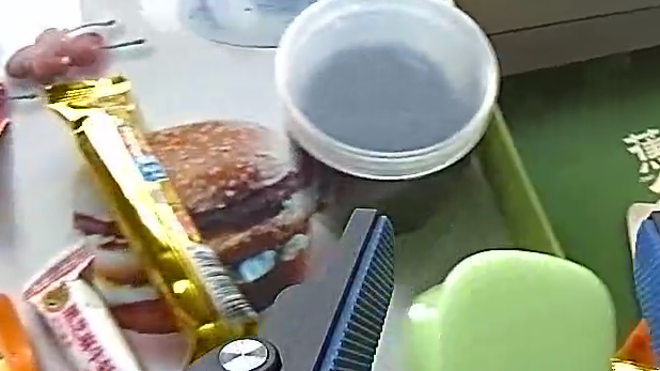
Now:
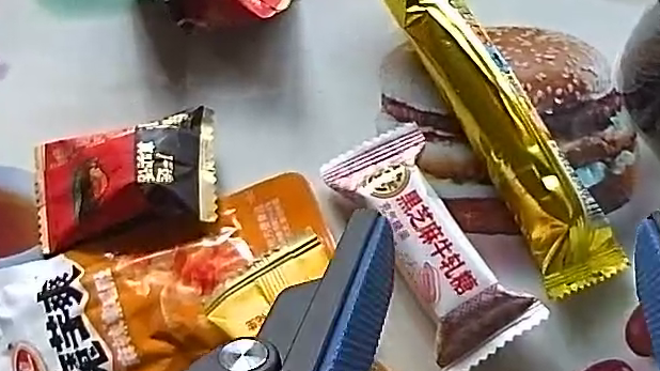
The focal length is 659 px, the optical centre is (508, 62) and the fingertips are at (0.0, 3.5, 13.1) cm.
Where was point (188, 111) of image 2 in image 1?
out of view
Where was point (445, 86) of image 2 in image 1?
[111, 199]
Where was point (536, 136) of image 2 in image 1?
[171, 242]
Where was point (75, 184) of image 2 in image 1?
out of view
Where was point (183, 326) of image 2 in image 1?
out of view
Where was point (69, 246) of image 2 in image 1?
out of view
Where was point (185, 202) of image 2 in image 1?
out of view
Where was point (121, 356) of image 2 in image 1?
out of view
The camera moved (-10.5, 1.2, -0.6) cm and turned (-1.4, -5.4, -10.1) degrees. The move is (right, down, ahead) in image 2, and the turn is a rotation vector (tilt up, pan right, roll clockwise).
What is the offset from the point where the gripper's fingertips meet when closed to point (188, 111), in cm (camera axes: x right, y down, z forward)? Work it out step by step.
Same point in image 1: out of view, so can't triangulate
Depth by eye ≈ 18.7 cm
Right of the camera ≈ -9.9 cm
Down from the camera ≈ 1.5 cm
From the fingertips = (right, down, depth) − fingertips = (-9.9, 1.5, 18.7) − (0.0, 3.5, 13.1) = (-9.9, -2.0, 5.6) cm
Between the fingers? no
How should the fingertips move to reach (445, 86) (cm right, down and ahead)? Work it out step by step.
Same point in image 1: (111, 199)
Lens distortion: too large to triangulate
Depth by eye ≈ 21.4 cm
Right of the camera = (x − centre x) × depth / focal length = (445 − 508) × 21.4 / 659 = -2.0 cm
Down from the camera = (y − centre y) × depth / focal length = (86 − 62) × 21.4 / 659 = 0.8 cm
From the fingertips = (right, down, depth) − fingertips = (-2.0, 0.8, 21.4) − (0.0, 3.5, 13.1) = (-2.0, -2.7, 8.3) cm
Between the fingers? no
